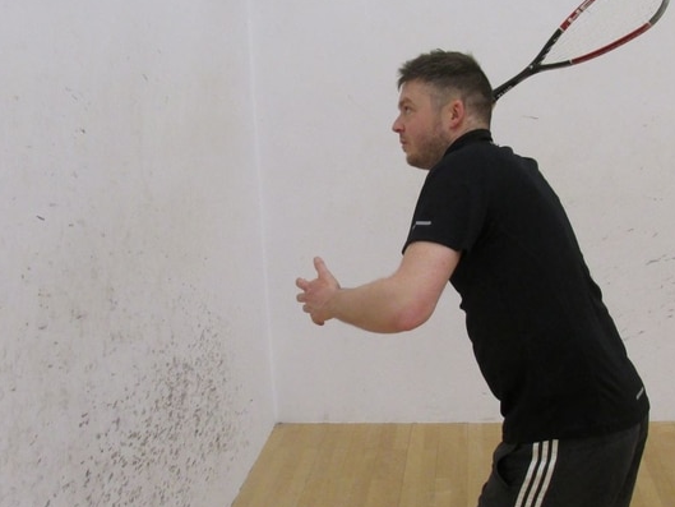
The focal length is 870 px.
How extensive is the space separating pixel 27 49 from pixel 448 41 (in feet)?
5.78

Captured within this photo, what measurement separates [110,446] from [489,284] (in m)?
0.76

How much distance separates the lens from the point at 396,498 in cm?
243

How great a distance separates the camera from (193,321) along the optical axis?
2105mm

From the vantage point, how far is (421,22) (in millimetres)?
2795

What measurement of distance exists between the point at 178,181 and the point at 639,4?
1.30 metres

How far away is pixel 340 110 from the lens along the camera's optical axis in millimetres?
2865

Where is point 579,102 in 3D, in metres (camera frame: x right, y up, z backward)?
(0.78, 0.49, -2.78)

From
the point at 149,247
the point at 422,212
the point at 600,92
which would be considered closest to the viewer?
the point at 422,212

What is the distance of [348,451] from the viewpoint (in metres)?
2.78

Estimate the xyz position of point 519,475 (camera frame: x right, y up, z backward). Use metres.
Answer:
(0.28, -0.34, -1.34)

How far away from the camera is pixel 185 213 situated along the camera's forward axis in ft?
6.76

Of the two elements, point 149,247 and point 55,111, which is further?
point 149,247

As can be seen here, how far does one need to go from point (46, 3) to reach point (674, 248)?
2177mm

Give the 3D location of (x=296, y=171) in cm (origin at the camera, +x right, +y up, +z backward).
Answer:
(-14, 28, -292)

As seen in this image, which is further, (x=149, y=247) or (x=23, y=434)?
(x=149, y=247)

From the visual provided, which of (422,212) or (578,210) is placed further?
(578,210)

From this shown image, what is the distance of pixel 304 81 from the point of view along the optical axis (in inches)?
113

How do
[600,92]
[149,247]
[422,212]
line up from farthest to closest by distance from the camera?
[600,92], [149,247], [422,212]

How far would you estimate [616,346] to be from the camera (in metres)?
1.38

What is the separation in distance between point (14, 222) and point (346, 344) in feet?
6.11

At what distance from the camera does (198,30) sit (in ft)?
7.28

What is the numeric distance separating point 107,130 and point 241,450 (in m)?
1.25
